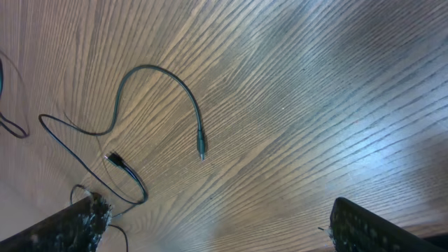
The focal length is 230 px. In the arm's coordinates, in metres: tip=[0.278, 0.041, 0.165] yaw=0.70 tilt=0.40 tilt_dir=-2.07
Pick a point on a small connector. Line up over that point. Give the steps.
Small connector: at (114, 158)
Where the gripper would land: (286, 73)
Error right in the image ~ -0.299 m
Error up in the image ~ -0.216 m
Image right, in the arm's axes = (cos(yaw), sin(yaw)) = (cos(0.70), sin(0.70)) = (0.765, 0.644)
Image up, in the arm's axes = (-sin(yaw), cos(yaw)) = (-0.644, 0.765)
Move = error right * image right + error up * image up = -0.299 * (0.765, 0.644) + (-0.216) * (-0.644, 0.765) = (-0.090, -0.358) m
New position = tip + move = (0.278, 0.041) + (-0.090, -0.358) = (0.188, -0.317) m
Length of the move = sqrt((-0.090)**2 + (-0.358)**2) = 0.369 m
Lined up to begin with (within 0.02 m)? 0.369 >= 0.02, so no
